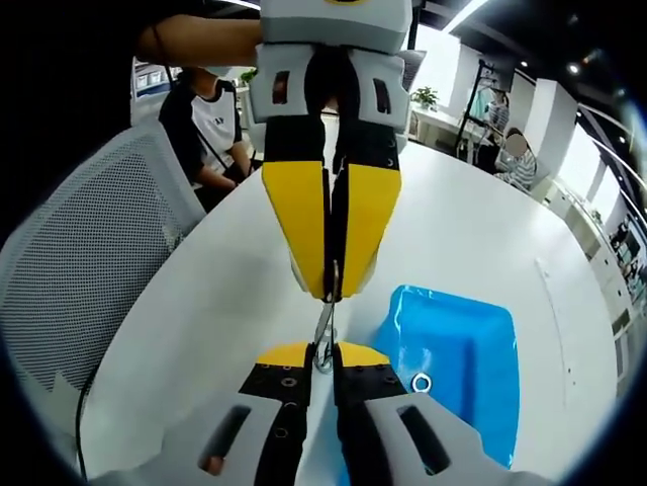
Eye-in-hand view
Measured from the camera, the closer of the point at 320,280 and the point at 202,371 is the point at 320,280.
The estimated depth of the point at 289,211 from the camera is 0.067 m.
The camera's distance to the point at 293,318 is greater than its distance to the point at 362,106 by 0.100 m.
